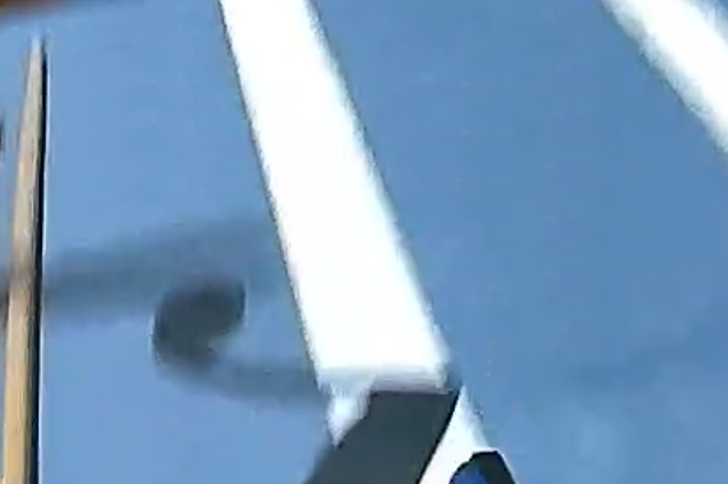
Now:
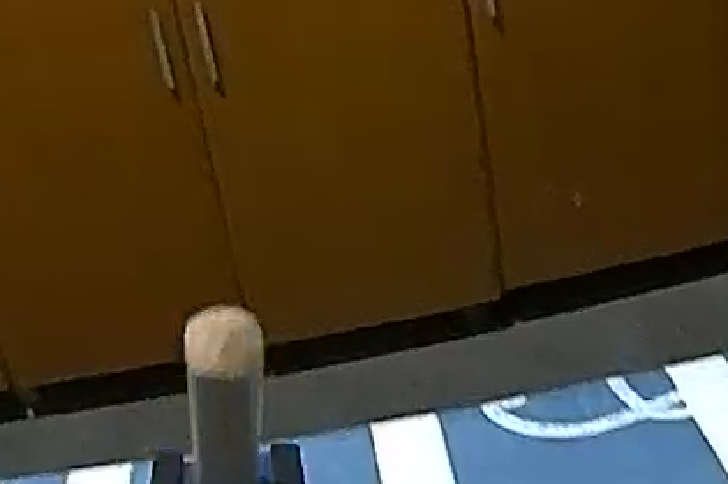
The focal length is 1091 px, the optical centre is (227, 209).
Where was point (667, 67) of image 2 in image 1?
out of view
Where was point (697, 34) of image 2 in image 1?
out of view
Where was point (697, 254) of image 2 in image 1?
out of view
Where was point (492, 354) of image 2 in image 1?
hidden
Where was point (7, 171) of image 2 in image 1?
out of view
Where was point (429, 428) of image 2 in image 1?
out of view
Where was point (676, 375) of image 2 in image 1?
out of view
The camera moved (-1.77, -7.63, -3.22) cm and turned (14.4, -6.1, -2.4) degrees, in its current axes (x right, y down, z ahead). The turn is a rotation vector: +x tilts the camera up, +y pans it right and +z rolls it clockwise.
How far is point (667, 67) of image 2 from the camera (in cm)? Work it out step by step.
In image 1: out of view, so can't triangulate
Estimated depth ≈ 144.6 cm
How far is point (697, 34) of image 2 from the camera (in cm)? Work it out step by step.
In image 1: out of view, so can't triangulate
Estimated depth ≈ 142.4 cm
